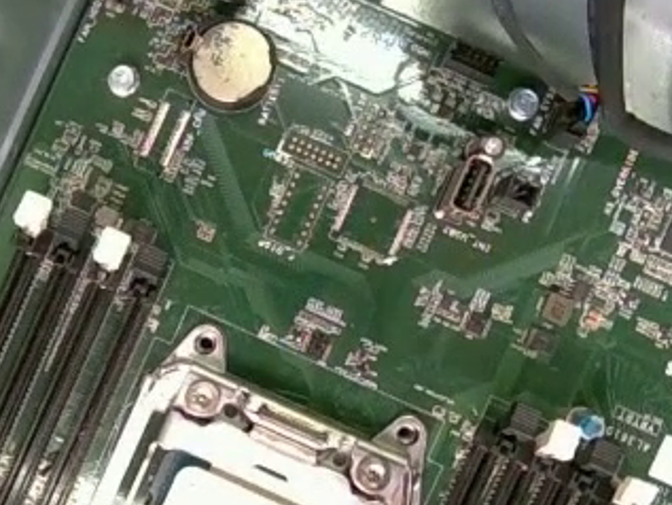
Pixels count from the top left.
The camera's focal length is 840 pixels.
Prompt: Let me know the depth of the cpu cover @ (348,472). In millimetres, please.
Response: 207 millimetres

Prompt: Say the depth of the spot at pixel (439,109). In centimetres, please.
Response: 22.0 centimetres

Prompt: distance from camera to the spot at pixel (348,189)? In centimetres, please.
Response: 21.7 centimetres

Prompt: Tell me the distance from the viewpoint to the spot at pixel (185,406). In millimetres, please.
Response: 202 millimetres

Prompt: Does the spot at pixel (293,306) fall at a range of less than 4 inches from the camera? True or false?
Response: False

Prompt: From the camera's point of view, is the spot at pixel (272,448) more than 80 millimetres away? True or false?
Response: True

